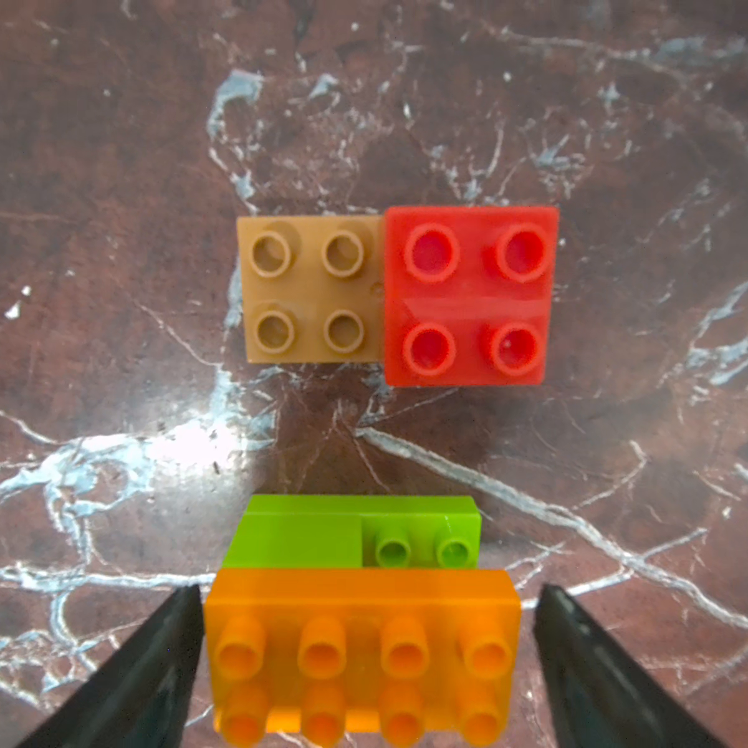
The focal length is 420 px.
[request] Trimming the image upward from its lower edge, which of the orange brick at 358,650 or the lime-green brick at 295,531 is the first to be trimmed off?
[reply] the orange brick
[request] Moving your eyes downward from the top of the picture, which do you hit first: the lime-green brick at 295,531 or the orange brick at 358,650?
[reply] the lime-green brick
